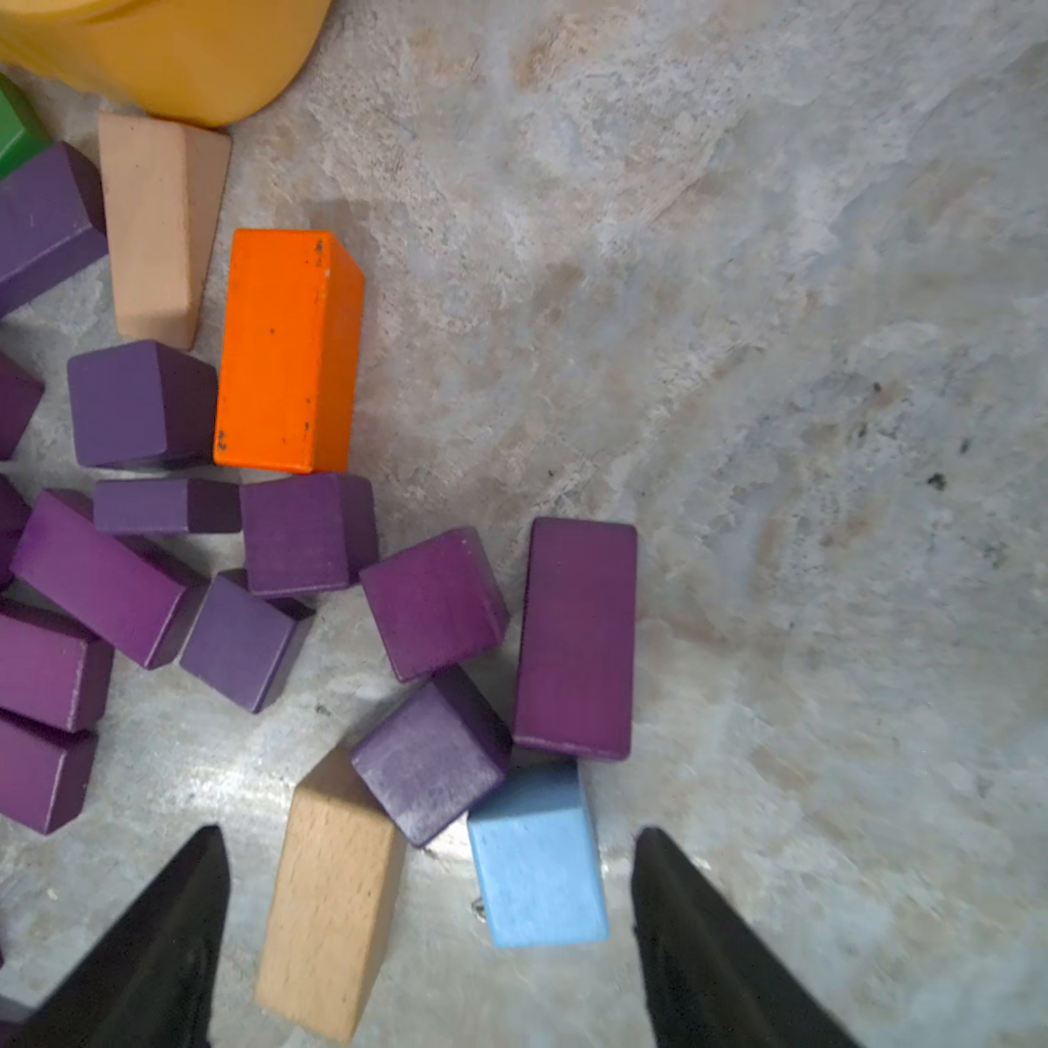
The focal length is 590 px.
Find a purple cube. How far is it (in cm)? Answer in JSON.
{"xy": [430, 758], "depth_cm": 16.0}
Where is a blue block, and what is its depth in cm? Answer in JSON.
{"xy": [535, 863], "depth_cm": 15.6}
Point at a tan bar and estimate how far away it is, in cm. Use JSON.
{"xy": [333, 898], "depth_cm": 16.6}
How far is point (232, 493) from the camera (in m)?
0.19
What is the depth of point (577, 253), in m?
0.18
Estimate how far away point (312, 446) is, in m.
0.17
